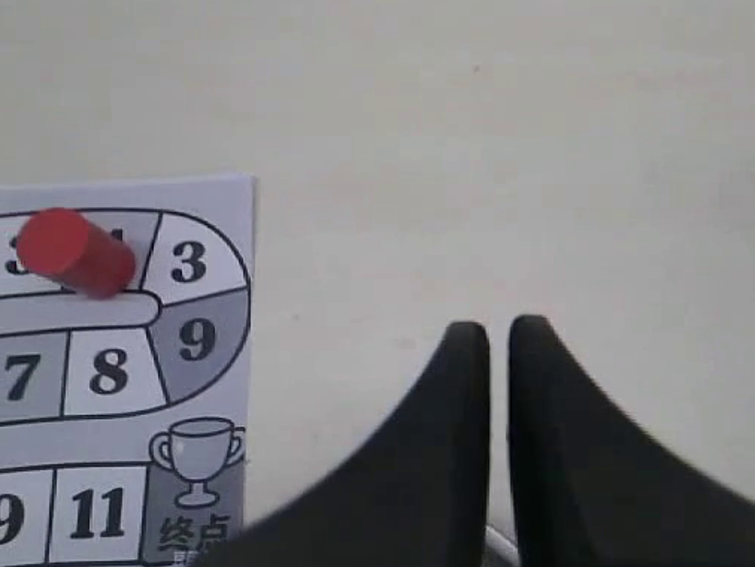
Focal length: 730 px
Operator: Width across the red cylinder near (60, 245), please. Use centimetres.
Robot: My estimate is 3.3 centimetres.
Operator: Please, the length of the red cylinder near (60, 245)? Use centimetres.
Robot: Roughly 6.1 centimetres.
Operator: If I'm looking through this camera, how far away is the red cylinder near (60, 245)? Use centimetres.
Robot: 35.5 centimetres.
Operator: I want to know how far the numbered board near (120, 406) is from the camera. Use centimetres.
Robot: Roughly 38.7 centimetres from the viewpoint.
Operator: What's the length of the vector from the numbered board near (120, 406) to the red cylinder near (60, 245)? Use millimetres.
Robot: Roughly 92 millimetres.
